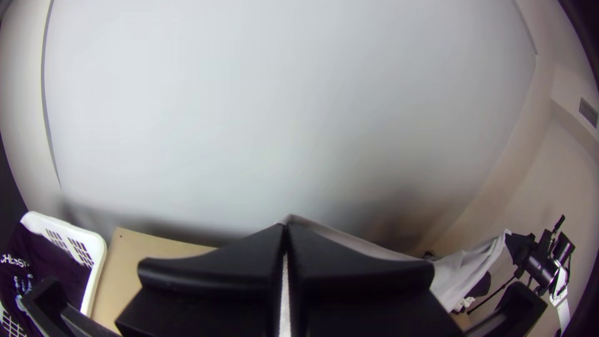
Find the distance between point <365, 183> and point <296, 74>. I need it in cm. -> Around 36.8 cm.
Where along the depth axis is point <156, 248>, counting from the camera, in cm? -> 44.1 cm.
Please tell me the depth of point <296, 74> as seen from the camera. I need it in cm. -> The camera is 40.1 cm from point <296, 74>.
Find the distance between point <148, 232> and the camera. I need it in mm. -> Depth: 606 mm.
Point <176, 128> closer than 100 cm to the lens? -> yes
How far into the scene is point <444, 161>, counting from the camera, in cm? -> The depth is 61.2 cm.
